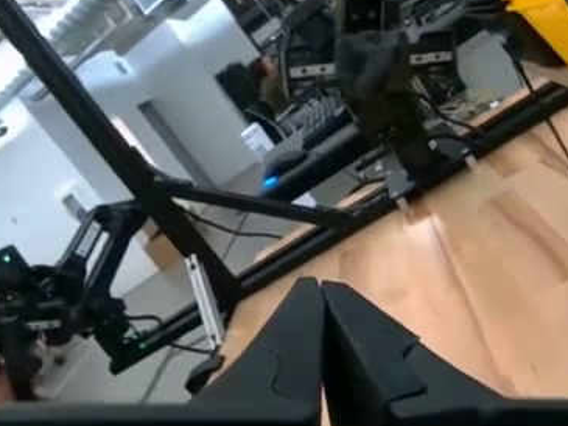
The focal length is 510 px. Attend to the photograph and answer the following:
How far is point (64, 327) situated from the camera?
0.815 meters

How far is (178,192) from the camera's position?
2.484 ft

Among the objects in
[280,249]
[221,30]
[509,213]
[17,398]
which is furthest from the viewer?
[221,30]

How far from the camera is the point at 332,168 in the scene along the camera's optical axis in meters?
1.089

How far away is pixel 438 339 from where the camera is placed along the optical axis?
41.8 cm

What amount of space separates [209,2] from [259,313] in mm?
4882

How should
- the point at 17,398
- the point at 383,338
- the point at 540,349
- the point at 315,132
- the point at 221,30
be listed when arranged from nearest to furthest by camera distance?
the point at 383,338, the point at 540,349, the point at 17,398, the point at 315,132, the point at 221,30

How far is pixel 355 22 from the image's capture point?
0.529 metres

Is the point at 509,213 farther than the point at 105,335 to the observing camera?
No

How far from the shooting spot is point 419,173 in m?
0.708

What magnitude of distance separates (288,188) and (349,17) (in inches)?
23.53

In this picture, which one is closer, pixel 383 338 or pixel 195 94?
pixel 383 338

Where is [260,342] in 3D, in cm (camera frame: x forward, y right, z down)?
(7.4, -0.3, 1.9)

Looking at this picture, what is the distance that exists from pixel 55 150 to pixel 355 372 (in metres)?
5.634

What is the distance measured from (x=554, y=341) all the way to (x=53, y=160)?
548.2 cm

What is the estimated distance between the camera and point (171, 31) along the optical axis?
501.6 cm

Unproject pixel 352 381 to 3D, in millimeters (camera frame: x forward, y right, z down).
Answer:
(77, 10, 26)

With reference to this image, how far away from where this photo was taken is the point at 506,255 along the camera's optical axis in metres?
0.459

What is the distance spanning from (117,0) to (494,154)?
202.61 inches

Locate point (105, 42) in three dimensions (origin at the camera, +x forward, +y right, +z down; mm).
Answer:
(5042, -1807, -1720)

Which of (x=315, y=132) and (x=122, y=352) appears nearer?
(x=122, y=352)

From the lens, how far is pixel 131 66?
5.069 meters

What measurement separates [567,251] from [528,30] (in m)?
0.186
